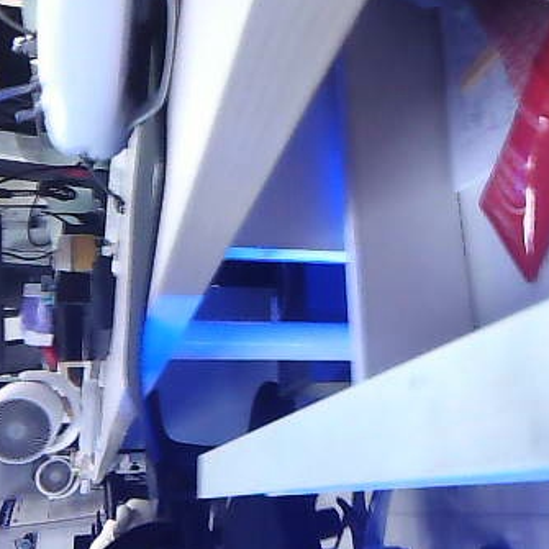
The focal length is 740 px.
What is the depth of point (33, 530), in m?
5.043
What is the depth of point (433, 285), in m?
0.402
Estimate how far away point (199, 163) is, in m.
0.234
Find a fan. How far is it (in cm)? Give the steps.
Pixel: (28, 420)
Opposite edges: (29, 372), (29, 462)
Apparent size = 462 - 372 = 90 px
True size ≈ 23.7 cm
Depth = focal length * true size / apparent size = 740 * 23.7 / 90 = 194.9 cm
